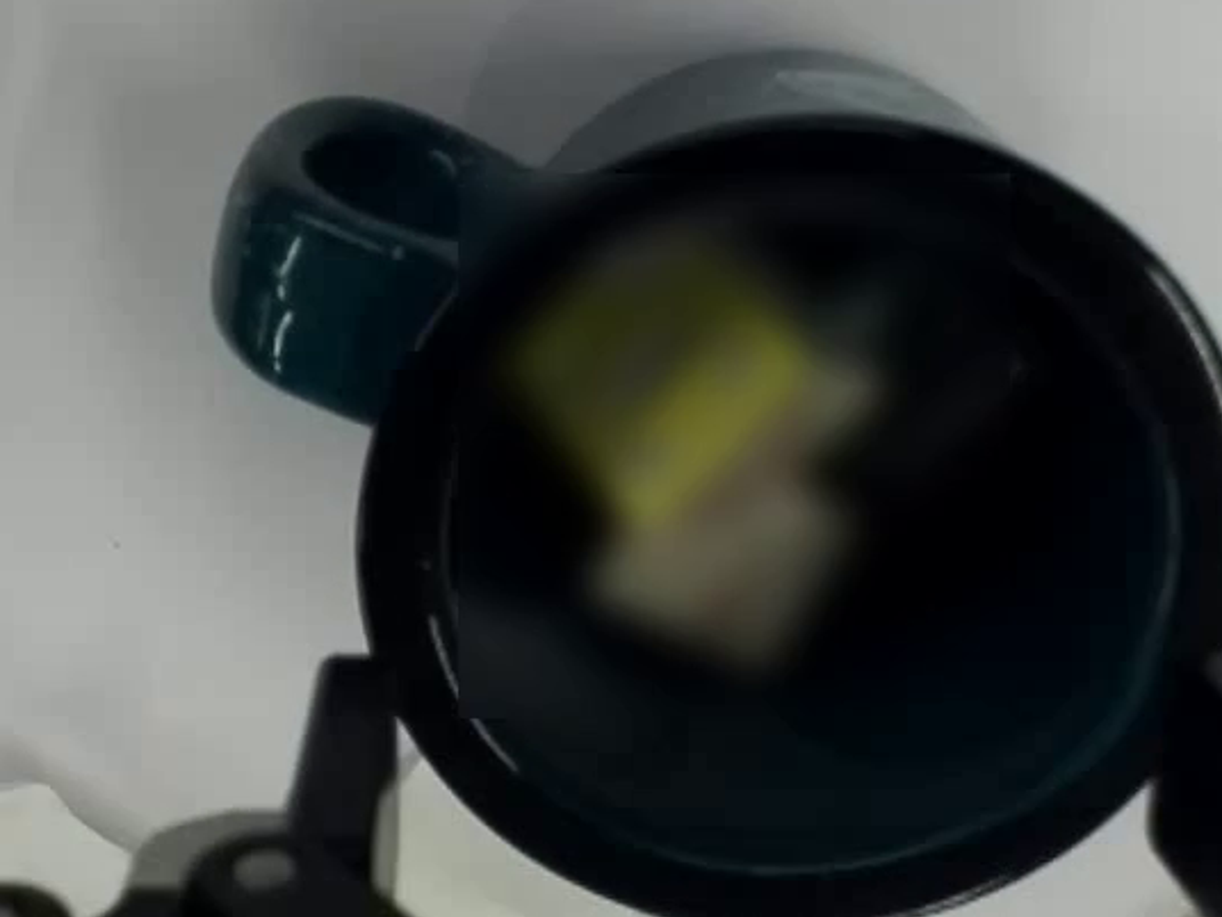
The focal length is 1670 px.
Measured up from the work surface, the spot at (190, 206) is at 0 centimeters.
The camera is 27 centimeters above the work surface.
